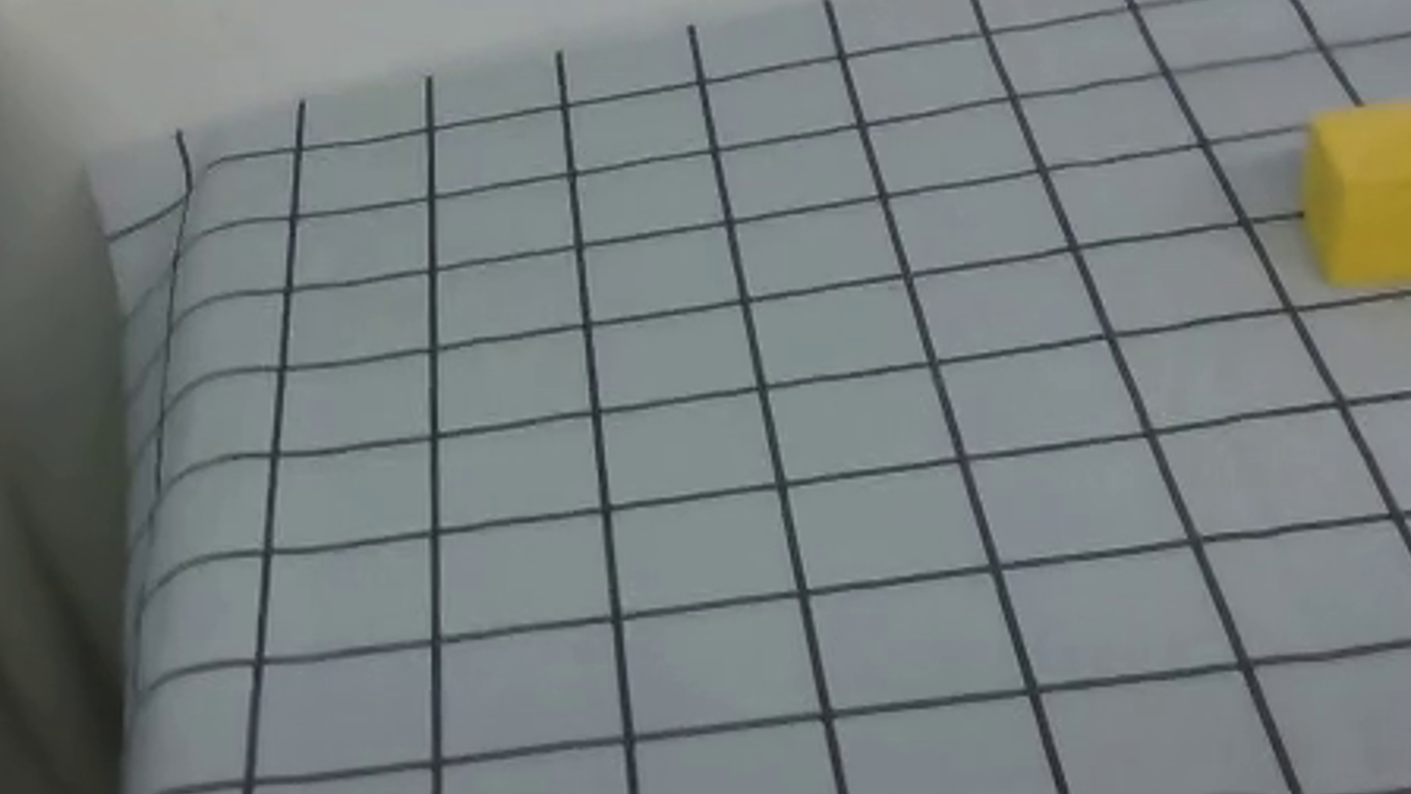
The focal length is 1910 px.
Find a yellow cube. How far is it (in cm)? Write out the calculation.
Pixel: (1381, 196)
Endpoints: (1370, 105), (1370, 288)
Apparent size = 288 - 105 = 183 px
Real size: about 5.2 cm
Depth = focal length * real size / apparent size = 1910 * 5.2 / 183 = 54.3 cm
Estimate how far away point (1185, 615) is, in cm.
48.2
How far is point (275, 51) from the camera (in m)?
0.725
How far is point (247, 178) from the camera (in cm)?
70.3
